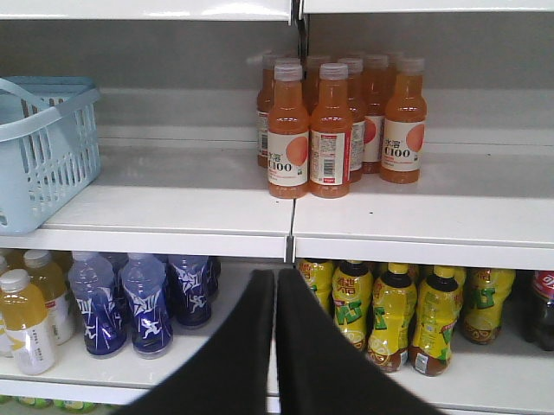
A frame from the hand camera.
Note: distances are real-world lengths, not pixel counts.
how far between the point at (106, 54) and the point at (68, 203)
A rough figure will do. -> approx. 342 millimeters
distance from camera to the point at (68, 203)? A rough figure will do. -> approx. 655 millimeters
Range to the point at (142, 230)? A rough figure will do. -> approx. 583 millimeters
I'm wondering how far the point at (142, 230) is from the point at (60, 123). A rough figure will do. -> approx. 194 millimeters
